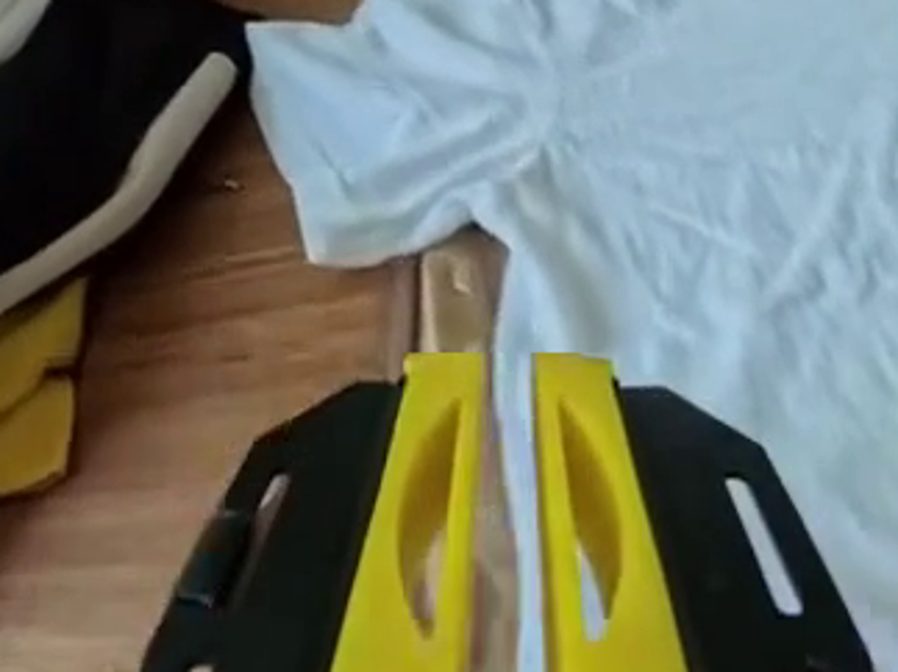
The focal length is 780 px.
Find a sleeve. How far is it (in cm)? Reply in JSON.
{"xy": [396, 126], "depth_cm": 41.4}
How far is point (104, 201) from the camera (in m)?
0.385
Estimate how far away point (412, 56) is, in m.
0.451
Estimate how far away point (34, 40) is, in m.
0.420
